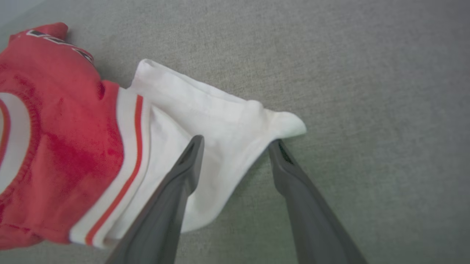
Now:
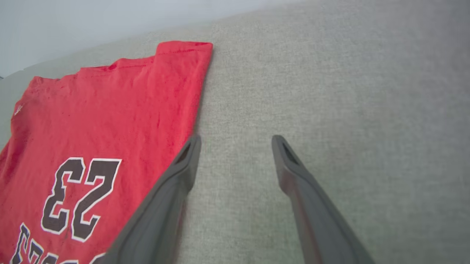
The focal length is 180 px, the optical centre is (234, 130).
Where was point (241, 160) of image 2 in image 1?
[170, 9]
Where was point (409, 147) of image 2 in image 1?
out of view
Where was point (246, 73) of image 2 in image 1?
out of view
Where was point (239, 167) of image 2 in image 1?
[168, 13]
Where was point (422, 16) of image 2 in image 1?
out of view
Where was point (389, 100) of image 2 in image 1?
out of view
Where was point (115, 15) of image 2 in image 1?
out of view
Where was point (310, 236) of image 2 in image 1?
on the gripper
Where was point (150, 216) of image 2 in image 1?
on the gripper
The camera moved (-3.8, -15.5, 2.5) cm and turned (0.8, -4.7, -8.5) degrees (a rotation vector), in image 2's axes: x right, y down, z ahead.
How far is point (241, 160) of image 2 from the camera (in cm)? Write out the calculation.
Same point in image 1: (170, 9)
Lens distortion: small
Without the rotation = (170, 9) rotated by (-0.8, 4.7, 8.5) degrees = (204, 8)
Shift in y = 8 − 160 = -152 px
Pixels from centre = 8 − 130 = -122 px
Depth = (focal length × move down − pixels from centre × move ahead) ÷ shift = (180 × (-15.5) − (-122) × 2.5) ÷ (-152) = (-2790 − (-305)) ÷ (-152) = -2485 ÷ (-152) = 16.3 cm
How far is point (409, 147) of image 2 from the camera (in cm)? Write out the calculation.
Same point in image 1: out of view, so can't triangulate
Estimated depth ≈ 13.6 cm
